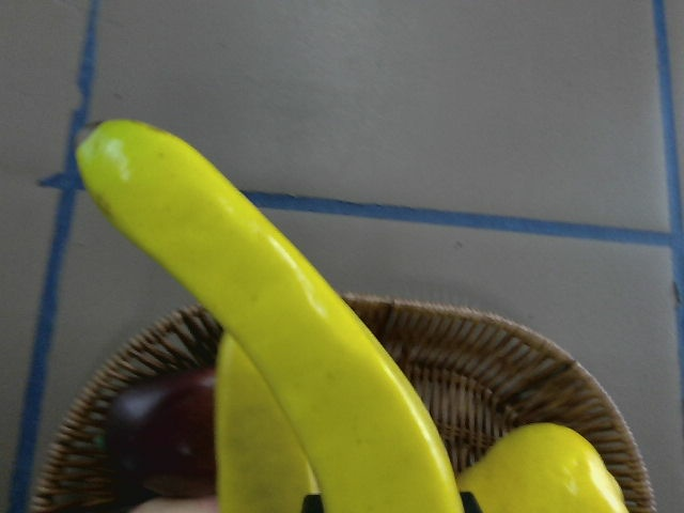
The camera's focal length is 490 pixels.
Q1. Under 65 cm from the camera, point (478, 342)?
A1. Yes

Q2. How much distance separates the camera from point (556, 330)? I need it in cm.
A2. 32 cm

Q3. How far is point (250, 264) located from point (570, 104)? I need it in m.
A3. 0.31 m

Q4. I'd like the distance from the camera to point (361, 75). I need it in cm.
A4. 33 cm

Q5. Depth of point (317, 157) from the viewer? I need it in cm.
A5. 32 cm

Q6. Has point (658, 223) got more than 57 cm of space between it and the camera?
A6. No

